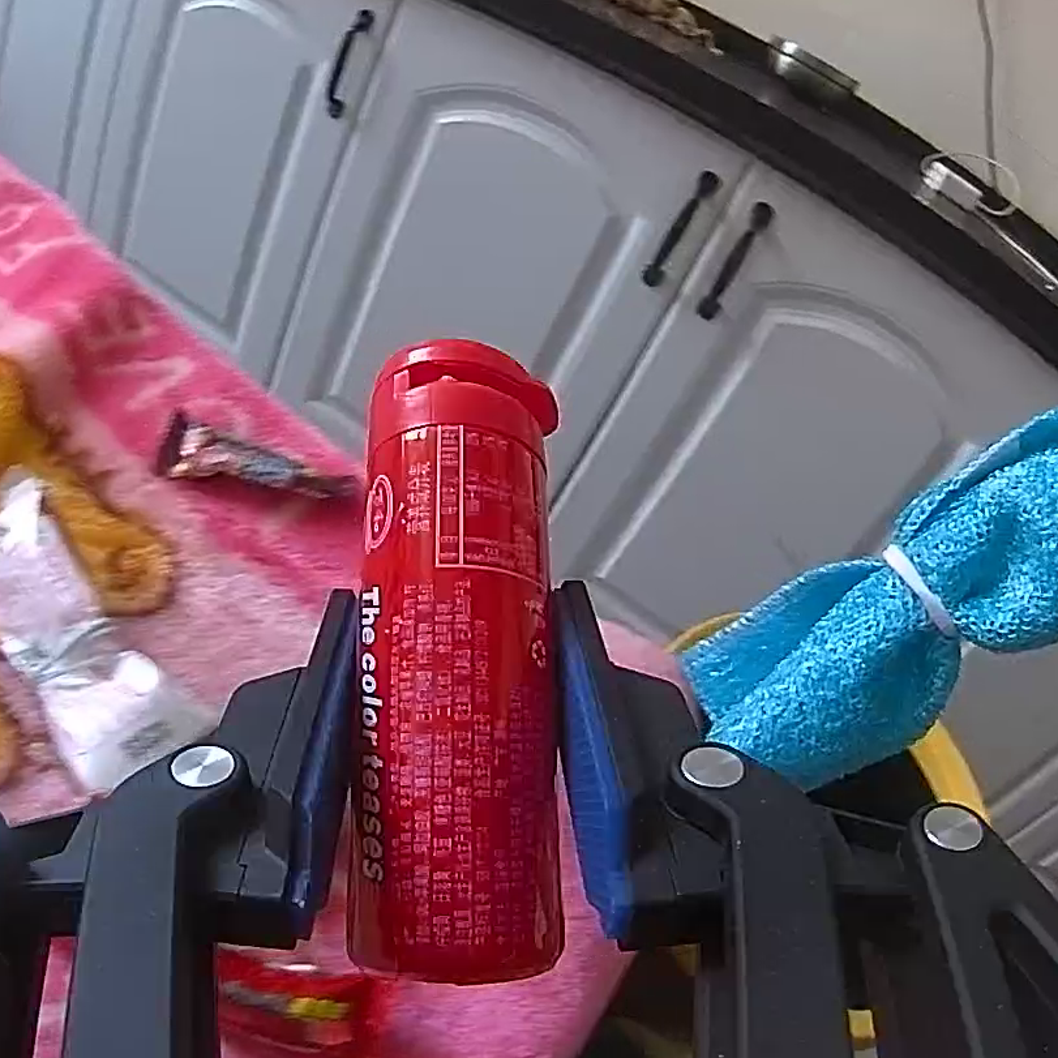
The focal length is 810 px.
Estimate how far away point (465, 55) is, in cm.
74.5
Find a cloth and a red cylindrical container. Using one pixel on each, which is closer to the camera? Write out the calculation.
Cloth: at (835, 672), depth ≈ 17.5 cm
Red cylindrical container: at (450, 890), depth ≈ 8.5 cm
Compare the depths: 8.5 < 17.5
Answer: red cylindrical container
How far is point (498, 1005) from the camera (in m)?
0.194
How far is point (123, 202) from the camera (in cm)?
106.1
